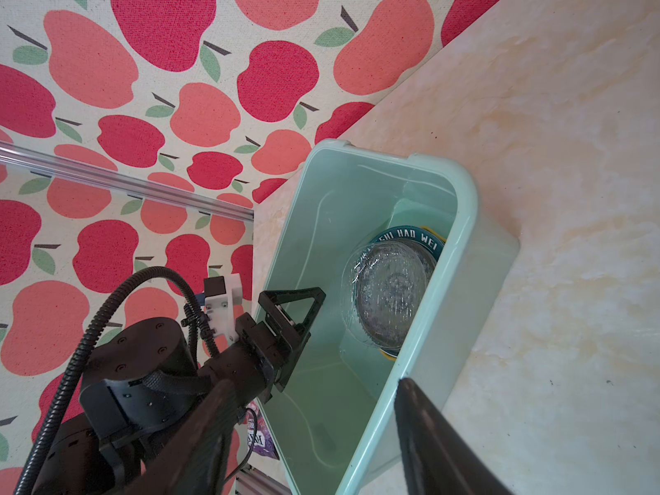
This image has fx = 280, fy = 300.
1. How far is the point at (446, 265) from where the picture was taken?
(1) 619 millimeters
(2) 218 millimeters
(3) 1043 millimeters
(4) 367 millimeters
(2)
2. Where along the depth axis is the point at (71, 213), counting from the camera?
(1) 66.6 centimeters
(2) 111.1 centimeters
(1)
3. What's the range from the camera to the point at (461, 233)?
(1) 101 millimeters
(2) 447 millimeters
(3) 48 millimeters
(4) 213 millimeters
(4)
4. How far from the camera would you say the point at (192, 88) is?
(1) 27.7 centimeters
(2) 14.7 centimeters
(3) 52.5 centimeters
(3)
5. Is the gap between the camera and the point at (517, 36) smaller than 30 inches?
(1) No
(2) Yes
(2)
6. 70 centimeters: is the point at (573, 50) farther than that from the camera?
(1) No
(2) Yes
(1)
